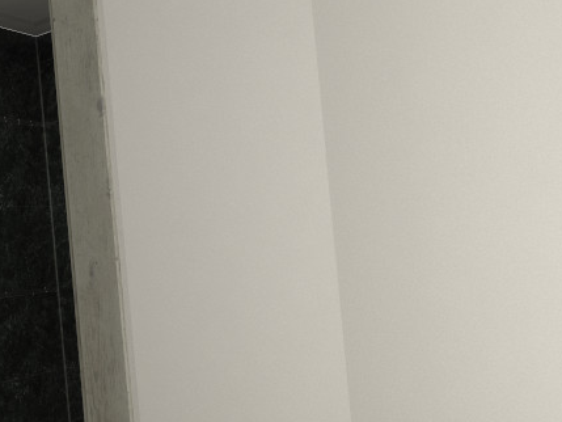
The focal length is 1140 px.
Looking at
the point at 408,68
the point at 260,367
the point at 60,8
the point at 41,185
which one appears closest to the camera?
the point at 408,68

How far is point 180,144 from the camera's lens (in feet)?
12.7

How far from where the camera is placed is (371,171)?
360cm

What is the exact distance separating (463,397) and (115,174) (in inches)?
54.9

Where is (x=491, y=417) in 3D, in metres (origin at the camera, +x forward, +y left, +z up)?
(3.40, -0.63, -0.62)

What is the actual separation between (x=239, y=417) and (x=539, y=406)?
1011 millimetres

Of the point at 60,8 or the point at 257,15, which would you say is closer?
the point at 257,15

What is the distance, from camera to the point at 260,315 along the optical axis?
3.76 m

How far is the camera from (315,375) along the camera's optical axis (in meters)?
3.69

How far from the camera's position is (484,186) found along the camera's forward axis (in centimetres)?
340

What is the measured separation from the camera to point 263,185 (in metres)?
3.75

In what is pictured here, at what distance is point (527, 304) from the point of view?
3.34m

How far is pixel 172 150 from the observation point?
12.7 ft

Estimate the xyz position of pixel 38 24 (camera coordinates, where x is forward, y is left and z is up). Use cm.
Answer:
(772, 158, 123)

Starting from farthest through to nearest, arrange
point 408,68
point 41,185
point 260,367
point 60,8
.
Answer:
point 41,185, point 60,8, point 260,367, point 408,68

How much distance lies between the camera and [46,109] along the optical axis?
8.00m

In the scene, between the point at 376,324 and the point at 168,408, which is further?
the point at 168,408

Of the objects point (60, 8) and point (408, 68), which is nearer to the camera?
point (408, 68)

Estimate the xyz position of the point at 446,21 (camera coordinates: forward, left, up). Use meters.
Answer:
(3.46, -0.51, 0.58)

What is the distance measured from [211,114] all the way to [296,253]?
54 centimetres

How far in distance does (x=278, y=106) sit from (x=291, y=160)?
18 centimetres

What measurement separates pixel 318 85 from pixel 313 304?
0.70 meters

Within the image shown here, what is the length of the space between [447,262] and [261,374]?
2.43 ft
